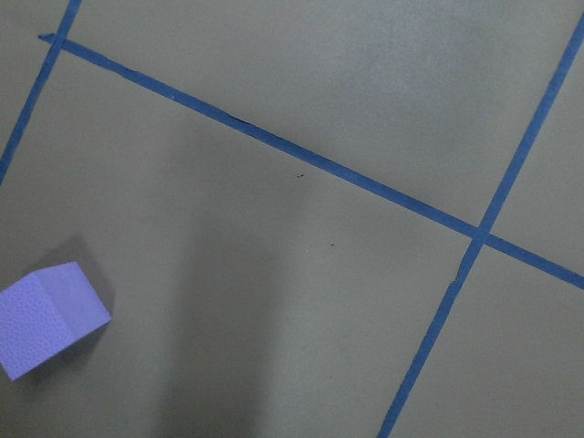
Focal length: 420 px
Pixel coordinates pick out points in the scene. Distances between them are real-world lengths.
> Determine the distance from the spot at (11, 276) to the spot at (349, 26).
~368 millimetres.
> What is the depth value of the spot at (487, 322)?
~357 millimetres.
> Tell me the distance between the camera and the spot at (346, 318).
~362 millimetres.
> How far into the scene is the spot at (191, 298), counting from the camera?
~368 millimetres.
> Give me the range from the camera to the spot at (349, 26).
~355 millimetres.
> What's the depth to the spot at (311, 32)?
~356 millimetres.
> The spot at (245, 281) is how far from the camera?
~365 millimetres.
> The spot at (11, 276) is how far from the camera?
~375 millimetres.
